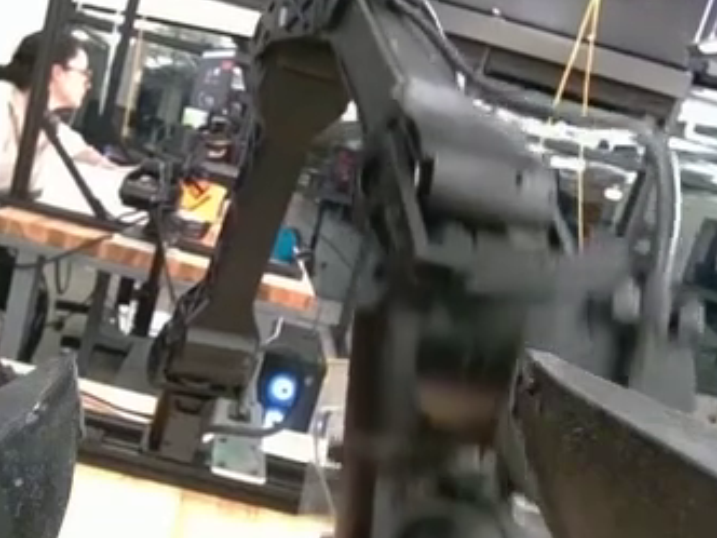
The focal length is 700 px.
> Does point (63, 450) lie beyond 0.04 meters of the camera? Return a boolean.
True
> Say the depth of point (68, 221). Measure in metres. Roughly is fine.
1.6 meters
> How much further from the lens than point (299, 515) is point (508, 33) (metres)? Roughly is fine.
3.8 meters
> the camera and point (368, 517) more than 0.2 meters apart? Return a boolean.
True
